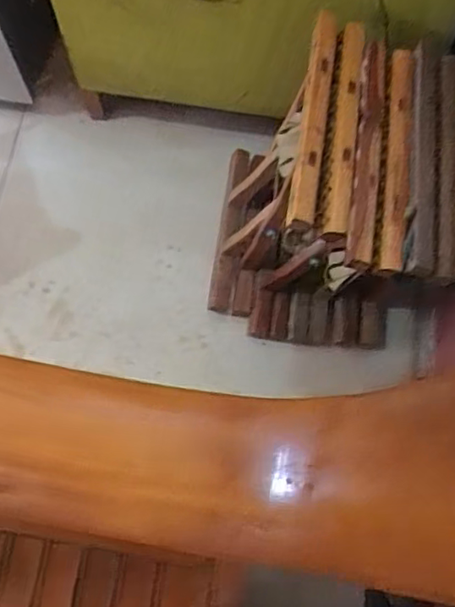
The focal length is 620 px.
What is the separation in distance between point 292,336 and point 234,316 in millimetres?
111

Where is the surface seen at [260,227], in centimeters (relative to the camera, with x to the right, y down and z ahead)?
(5.5, -12.4, 102.2)

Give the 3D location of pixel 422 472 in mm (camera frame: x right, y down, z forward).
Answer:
(104, 90, 328)

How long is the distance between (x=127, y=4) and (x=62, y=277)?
484mm

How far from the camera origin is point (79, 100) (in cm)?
123.5

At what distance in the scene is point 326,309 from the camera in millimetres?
1125

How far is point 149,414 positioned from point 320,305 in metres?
0.700

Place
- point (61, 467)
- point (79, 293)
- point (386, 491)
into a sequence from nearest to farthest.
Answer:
1. point (386, 491)
2. point (61, 467)
3. point (79, 293)

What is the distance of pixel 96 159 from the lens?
124.3 centimetres

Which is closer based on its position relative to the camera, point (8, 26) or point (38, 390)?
point (38, 390)

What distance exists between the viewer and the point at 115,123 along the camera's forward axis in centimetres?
126.1

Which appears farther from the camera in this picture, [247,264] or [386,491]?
[247,264]

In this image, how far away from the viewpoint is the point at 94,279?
3.849 feet

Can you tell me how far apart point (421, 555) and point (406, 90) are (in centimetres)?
69.9

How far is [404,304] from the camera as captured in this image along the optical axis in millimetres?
1079

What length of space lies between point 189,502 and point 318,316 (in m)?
0.729

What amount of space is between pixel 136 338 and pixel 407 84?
2.015ft

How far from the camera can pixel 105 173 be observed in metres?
1.232

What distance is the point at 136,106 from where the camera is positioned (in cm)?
122.8

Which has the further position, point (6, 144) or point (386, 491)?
point (6, 144)

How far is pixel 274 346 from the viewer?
3.612 feet

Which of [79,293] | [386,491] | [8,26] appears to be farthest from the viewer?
[79,293]

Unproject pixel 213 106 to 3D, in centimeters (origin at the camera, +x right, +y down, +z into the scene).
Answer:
(-2.7, -37.0, 118.2)
